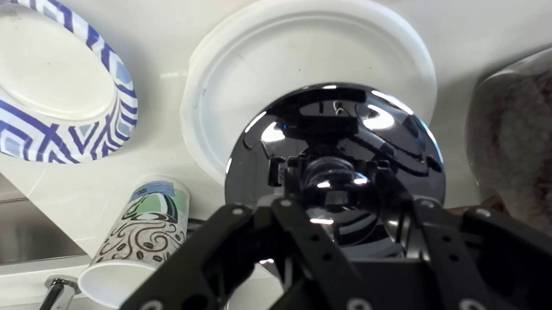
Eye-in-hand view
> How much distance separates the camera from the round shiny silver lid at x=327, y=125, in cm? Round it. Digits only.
18
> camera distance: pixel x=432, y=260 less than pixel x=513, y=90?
yes
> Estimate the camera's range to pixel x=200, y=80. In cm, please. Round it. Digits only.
25
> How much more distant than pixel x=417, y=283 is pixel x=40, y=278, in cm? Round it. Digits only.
40
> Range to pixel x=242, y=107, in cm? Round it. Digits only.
29
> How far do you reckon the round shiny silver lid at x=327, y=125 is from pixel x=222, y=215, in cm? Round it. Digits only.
9
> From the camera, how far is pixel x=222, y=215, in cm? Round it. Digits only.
11
